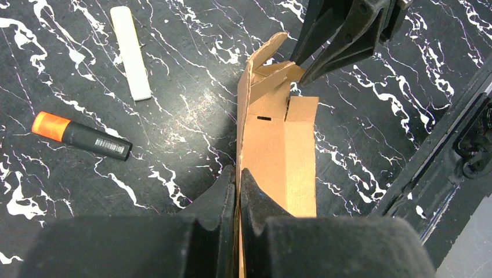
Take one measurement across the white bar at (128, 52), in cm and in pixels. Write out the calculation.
Physical size ≈ 2.3 cm
Opposite edges: (121, 55), (140, 50)
Size in pixels = sqrt((140 - 121)^2 + (55 - 50)^2) = 20 px
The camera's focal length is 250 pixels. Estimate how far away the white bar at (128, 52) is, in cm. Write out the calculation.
Depth = focal length * physical size / size in pixels = 250 * 2.3 / 20 = 28.8 cm
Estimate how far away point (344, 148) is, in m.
0.386
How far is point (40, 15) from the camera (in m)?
0.304
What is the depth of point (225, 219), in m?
0.074
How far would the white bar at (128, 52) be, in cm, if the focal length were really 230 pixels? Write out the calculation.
Depth = focal length * physical size / size in pixels = 230 * 2.3 / 20 = 26.4 cm
